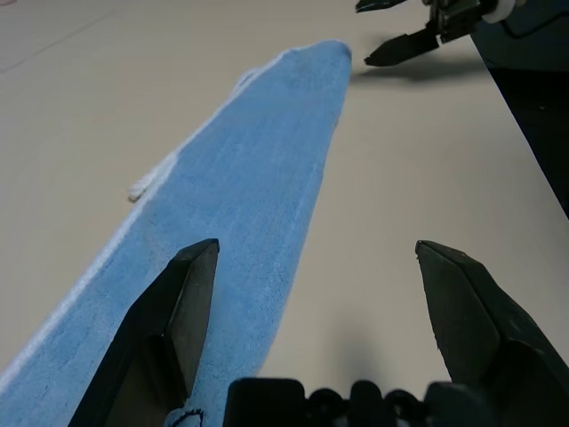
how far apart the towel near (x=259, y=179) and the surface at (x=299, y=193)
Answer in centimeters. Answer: 3.2 cm
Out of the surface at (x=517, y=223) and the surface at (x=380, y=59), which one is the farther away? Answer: the surface at (x=380, y=59)
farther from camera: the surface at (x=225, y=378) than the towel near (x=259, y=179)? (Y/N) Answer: N
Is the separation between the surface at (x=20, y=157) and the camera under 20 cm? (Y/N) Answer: N
